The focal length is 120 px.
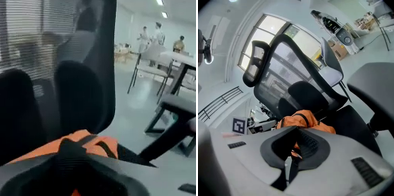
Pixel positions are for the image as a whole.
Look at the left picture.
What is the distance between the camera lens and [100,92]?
1.096ft

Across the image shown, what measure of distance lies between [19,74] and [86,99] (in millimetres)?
173

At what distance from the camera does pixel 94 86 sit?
1.025ft

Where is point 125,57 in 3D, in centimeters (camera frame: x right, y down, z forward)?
(116.2, -162.6, 477.1)

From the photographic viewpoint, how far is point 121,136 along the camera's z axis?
113.5 centimetres

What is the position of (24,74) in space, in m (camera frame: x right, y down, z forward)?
(-0.119, -0.039, 0.169)

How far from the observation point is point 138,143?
109.2cm

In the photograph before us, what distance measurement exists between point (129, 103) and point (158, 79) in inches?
67.03

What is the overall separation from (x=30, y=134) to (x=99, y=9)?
1.168 ft

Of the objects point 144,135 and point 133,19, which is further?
point 133,19

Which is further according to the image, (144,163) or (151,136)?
(151,136)

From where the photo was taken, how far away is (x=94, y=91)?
31.4 cm

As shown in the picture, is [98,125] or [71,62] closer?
[71,62]

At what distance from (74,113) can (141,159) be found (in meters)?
0.325

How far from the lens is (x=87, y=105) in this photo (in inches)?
12.11

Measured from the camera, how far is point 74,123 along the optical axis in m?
0.285

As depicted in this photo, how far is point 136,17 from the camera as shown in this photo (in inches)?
232.78
